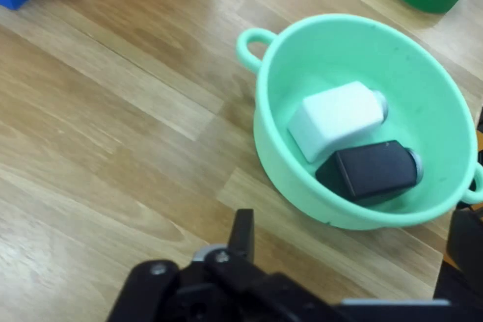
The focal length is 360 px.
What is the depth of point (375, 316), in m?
0.090
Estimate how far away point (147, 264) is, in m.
0.107
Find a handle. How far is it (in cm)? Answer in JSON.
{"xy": [475, 197], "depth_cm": 24.1}
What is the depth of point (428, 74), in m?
0.271
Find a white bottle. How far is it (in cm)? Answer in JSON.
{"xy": [339, 113], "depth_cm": 24.1}
